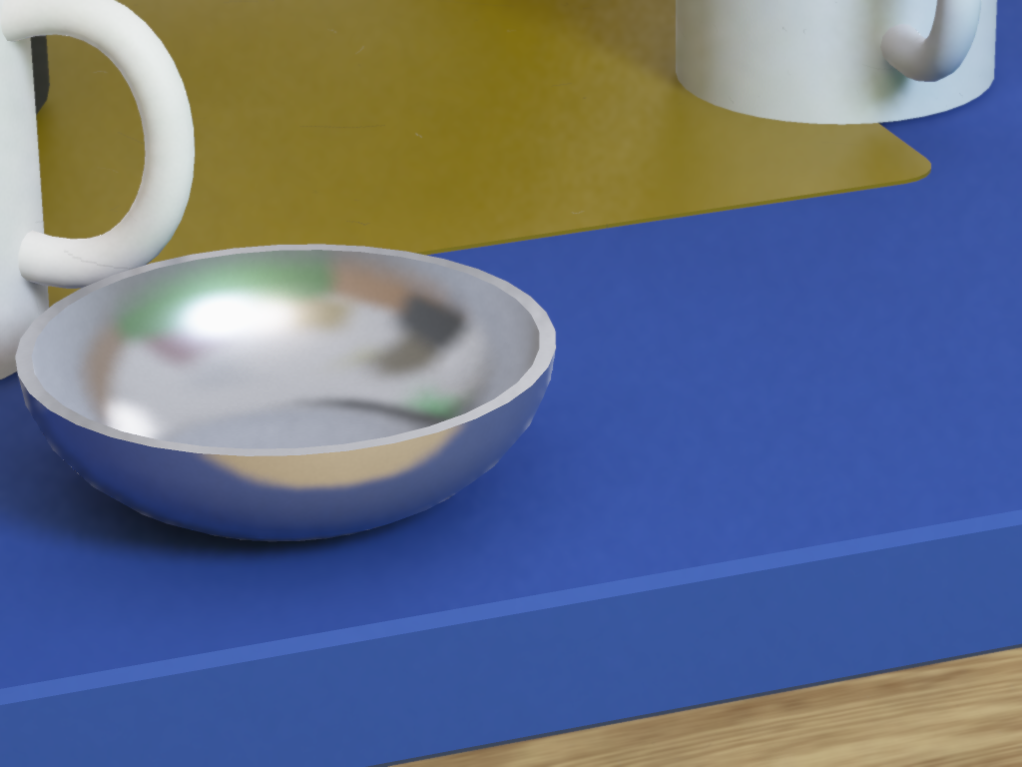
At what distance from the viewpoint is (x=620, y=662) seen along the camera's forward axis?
2.246 ft

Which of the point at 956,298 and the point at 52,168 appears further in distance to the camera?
the point at 52,168

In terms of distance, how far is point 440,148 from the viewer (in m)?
0.885

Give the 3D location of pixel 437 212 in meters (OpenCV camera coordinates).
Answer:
(-0.016, -0.038, 0.847)

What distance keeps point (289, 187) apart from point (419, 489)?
7.92 inches

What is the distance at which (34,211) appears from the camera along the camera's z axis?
2.516ft

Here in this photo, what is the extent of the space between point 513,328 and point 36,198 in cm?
10.9

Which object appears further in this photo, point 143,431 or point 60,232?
point 60,232

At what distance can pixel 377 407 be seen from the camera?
29.07 inches

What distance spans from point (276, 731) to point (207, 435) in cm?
8.4

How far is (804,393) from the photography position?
754 mm

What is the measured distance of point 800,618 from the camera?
0.694 m

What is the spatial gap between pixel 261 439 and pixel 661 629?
0.305 feet

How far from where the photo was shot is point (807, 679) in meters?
0.700

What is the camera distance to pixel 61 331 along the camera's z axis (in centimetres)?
72.2

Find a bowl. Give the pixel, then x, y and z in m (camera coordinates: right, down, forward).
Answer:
(286, 385), at (-0.044, 0.000, 0.745)

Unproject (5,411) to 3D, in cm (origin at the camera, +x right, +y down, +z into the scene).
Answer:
(-10.0, 0.6, 75.2)

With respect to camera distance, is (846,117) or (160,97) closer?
(160,97)
